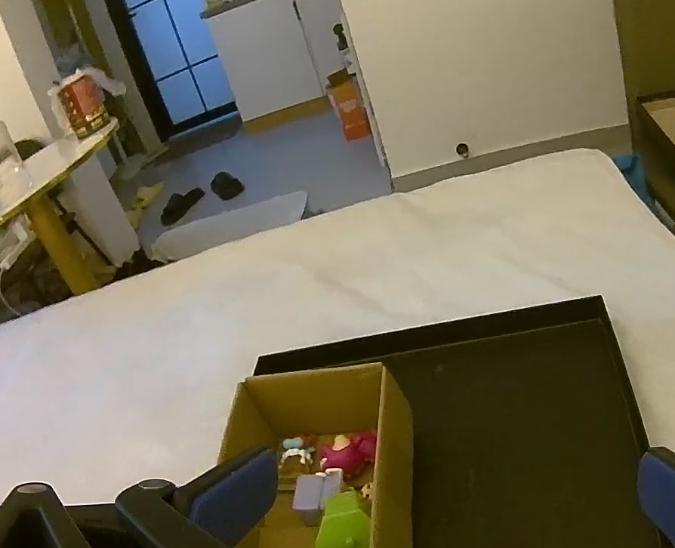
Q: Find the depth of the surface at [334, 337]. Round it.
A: 0.70m
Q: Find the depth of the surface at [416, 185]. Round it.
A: 1.88m
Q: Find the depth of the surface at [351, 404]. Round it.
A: 0.53m
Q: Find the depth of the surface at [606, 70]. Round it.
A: 1.62m
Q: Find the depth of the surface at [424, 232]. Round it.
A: 0.83m
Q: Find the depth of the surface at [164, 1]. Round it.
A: 3.01m
